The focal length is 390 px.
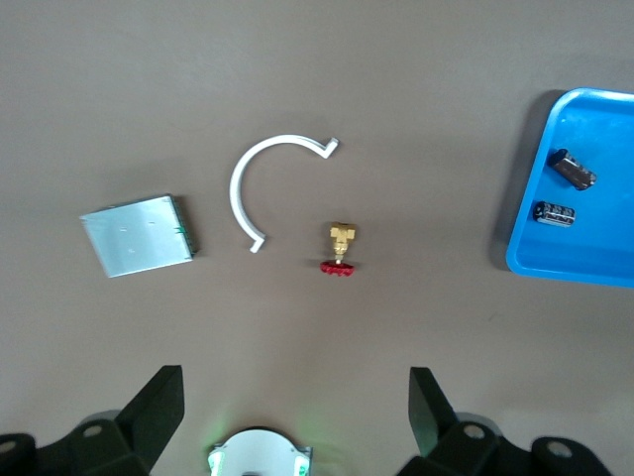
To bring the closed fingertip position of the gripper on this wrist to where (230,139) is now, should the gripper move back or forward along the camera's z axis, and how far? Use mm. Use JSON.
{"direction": "forward", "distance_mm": 369}

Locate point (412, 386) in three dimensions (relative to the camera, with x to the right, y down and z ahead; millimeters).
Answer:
(35, 54, 143)

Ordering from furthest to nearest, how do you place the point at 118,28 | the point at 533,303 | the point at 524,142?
the point at 533,303 → the point at 524,142 → the point at 118,28

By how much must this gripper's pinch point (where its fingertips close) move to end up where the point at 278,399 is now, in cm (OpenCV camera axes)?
(-6.4, 22.1, 52.6)

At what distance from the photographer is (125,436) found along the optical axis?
110mm

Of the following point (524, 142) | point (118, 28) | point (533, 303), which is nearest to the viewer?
point (118, 28)

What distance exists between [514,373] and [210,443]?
0.575 m

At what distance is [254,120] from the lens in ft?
1.720

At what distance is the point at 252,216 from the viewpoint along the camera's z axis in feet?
1.876

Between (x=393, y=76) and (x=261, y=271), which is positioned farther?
(x=261, y=271)

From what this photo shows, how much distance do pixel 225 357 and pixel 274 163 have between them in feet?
1.134

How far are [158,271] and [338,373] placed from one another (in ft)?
1.135

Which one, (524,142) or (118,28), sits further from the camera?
(524,142)

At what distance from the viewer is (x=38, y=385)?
0.680 meters

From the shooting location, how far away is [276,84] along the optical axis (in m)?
0.508

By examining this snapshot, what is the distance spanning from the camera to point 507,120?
52.5cm

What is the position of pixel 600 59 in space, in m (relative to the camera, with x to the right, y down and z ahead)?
(0.367, -0.238, 0.498)

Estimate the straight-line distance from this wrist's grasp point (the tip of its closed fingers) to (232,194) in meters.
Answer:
0.410

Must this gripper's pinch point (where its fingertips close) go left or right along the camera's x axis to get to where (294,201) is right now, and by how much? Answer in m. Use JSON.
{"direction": "left", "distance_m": 0.027}

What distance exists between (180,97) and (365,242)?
329 millimetres

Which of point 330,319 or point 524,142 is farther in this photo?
point 330,319

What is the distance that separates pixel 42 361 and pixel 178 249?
36.1cm

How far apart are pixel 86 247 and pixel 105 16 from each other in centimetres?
32.5

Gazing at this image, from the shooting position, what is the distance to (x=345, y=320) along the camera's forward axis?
634mm

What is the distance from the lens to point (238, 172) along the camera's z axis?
0.529m

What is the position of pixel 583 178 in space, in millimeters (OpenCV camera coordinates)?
(361, -88, 520)

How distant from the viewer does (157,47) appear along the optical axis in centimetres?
49.3
